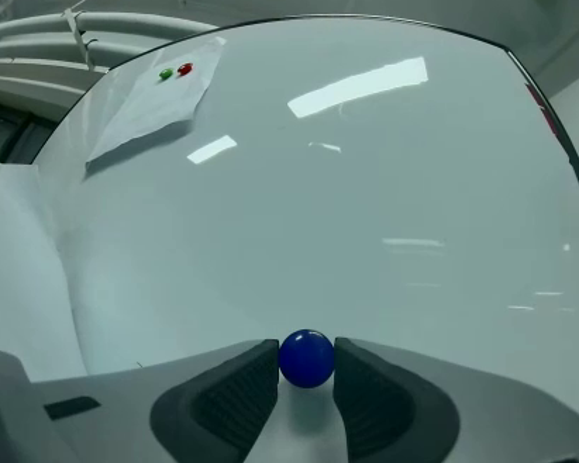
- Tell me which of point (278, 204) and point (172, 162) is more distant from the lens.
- Point (172, 162).
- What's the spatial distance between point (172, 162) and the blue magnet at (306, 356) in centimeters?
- 21.3 cm.
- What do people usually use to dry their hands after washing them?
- A towel
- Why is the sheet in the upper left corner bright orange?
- The sheet in the upper left is actually white, not orange.
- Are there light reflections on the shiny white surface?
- Yes, there are several.
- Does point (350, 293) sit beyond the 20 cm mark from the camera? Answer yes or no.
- No.
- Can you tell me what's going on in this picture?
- A gripper with dark ribbed fingers is at a small round blue object in front of a glossy white surface, with a white sheet and small green and red objects at the upper left.
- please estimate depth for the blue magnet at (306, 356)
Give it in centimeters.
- 9.8 cm.
